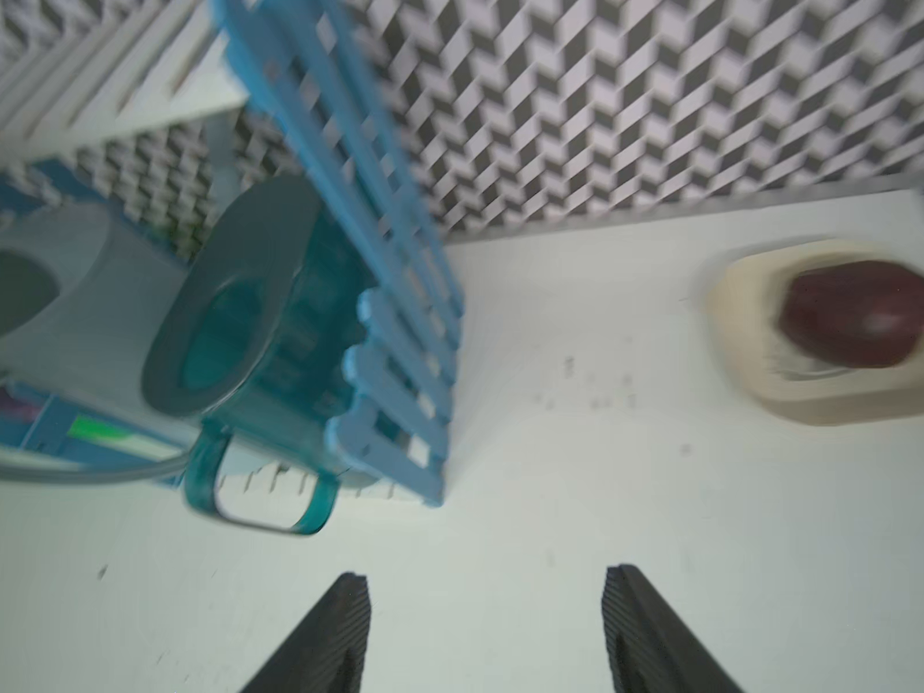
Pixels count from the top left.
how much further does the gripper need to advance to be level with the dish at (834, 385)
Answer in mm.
197 mm.
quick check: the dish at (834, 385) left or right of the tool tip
Right.
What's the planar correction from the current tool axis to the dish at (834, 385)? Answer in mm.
297 mm to the right and 63 mm down.
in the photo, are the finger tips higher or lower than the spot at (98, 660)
Higher.
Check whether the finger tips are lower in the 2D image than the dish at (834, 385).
Yes.
